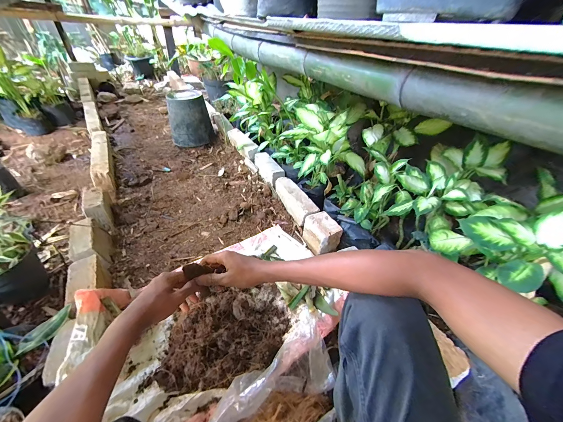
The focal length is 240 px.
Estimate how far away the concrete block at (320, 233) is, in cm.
100.5
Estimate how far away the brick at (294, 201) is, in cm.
116.6
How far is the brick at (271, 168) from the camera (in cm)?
136.7
